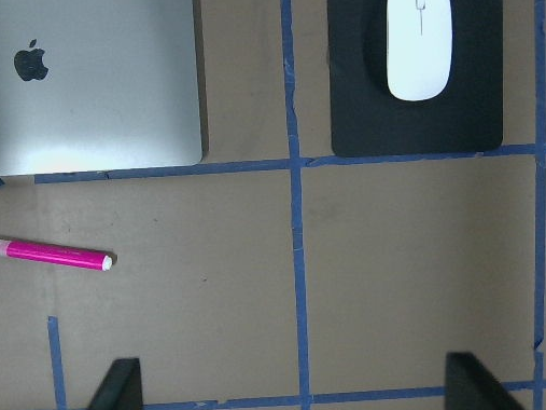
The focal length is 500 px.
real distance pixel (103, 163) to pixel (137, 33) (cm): 12.5
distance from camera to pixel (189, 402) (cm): 51.7
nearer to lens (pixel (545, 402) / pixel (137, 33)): pixel (137, 33)
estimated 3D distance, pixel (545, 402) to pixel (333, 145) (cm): 34.8
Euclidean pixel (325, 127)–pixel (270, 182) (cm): 7.5
